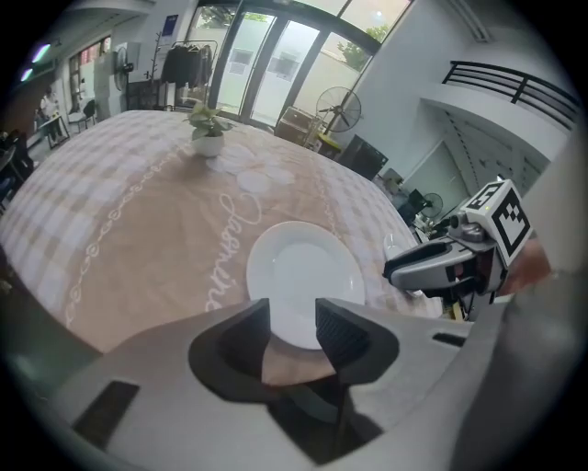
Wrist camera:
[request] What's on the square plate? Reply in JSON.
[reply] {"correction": "The plate is round, not square", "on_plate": "nothing"}
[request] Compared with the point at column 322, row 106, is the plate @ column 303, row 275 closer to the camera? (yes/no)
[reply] Yes
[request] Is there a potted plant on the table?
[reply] Yes, there is.
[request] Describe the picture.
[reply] A wrist or gripper camera looks over a table with a tan and checkered cloth, a white dish and a potted plant, with another gripper at the right and glass doors and fans in the background.
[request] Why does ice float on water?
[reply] Ice floats because it is less dense than liquid water.
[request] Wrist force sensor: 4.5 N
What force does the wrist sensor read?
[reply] The wrist force sensor reads 4.5 N.
